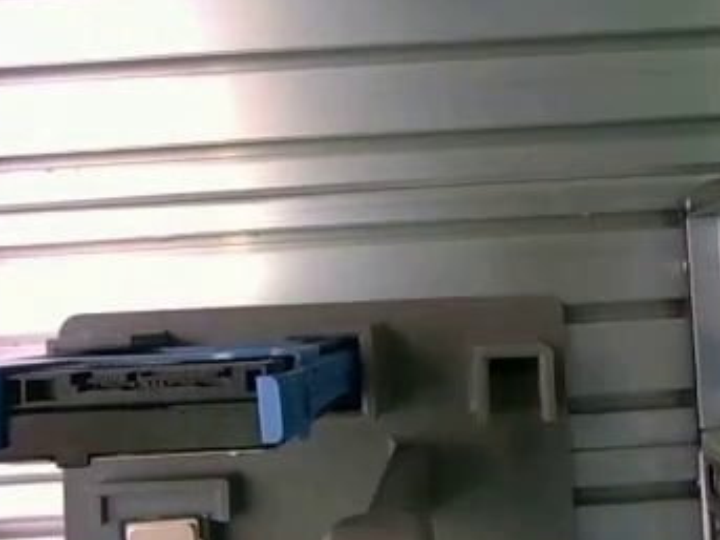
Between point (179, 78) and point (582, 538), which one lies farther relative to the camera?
point (179, 78)

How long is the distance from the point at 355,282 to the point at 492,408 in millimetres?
81

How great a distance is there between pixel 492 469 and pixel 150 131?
0.21 metres

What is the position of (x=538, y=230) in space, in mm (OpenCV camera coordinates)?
(78, -17, 357)

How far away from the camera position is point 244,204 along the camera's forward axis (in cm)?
37.4

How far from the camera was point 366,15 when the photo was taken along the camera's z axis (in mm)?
369

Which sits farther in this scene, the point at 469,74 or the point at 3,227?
the point at 3,227

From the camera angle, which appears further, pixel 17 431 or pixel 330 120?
pixel 330 120

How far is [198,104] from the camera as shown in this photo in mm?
378

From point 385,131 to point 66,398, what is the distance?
0.636ft

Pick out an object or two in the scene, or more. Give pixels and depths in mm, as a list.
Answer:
- disk [116, 387]: 219 mm

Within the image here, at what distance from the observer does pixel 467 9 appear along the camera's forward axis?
364 mm

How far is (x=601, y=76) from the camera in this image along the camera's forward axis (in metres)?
0.36

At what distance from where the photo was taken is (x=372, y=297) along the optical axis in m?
0.36

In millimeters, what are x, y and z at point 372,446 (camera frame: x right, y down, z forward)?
(6, 75, 356)

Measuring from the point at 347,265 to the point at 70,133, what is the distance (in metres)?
0.14

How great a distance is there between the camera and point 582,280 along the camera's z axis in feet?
1.16

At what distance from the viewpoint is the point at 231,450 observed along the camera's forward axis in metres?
0.21
